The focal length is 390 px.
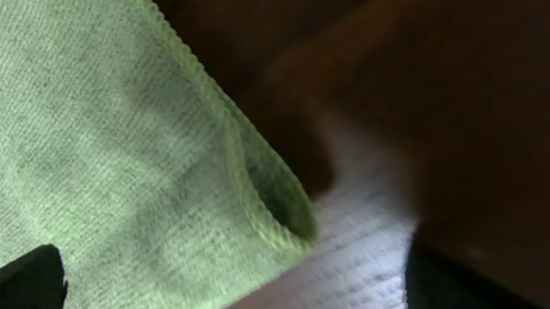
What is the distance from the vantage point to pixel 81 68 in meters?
0.116

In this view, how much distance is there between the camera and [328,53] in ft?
0.313

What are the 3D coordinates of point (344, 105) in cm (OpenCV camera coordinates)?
(1.7, -1.2, 9.8)

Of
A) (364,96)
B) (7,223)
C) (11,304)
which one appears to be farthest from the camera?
(7,223)

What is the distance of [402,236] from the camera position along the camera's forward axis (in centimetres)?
10.2

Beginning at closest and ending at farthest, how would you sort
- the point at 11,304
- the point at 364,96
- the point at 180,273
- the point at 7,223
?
1. the point at 11,304
2. the point at 364,96
3. the point at 180,273
4. the point at 7,223

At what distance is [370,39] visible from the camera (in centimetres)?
9.1

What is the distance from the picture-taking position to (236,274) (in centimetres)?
11.3

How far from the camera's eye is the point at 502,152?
0.289 feet

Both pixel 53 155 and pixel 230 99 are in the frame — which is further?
pixel 53 155

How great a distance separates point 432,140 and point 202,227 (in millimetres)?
65

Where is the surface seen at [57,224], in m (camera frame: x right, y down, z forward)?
(-0.084, 0.028, 0.143)

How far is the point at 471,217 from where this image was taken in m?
0.095

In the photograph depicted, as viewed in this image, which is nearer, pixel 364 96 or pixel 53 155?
pixel 364 96

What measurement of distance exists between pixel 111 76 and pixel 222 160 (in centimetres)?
4.4

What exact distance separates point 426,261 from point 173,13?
0.298ft

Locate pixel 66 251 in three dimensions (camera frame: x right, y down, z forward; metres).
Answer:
(-0.082, 0.038, 0.144)

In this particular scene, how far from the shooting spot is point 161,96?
4.24 inches

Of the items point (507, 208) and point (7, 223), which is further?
point (7, 223)

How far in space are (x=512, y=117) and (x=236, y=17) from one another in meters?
0.067

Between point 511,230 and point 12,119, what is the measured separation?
0.524 ft

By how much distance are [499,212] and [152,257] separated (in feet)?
0.320

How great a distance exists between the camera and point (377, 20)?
3.51 inches
